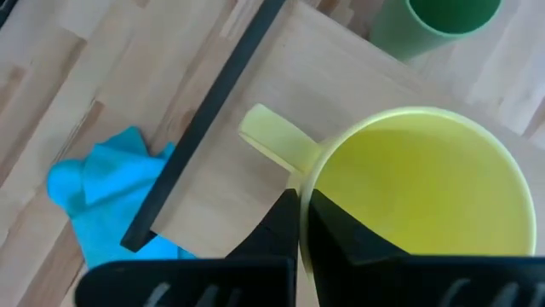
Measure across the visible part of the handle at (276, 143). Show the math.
Actual size ≈ 1.8 cm
Opposite edges: (268, 157), (290, 123)
Size in pixels = √((290 − 268)² + (157 − 123)²) = 40 px
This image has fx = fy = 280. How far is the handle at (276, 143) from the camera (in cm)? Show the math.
Depth = focal length × actual size ÷ size in pixels = 280 × 1.8 ÷ 40 = 12.6 cm
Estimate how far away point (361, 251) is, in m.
0.061
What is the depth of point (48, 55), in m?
0.332
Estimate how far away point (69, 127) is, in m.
0.335
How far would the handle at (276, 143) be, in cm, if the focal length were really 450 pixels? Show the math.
Depth = focal length × actual size ÷ size in pixels = 450 × 1.8 ÷ 40 = 20.2 cm
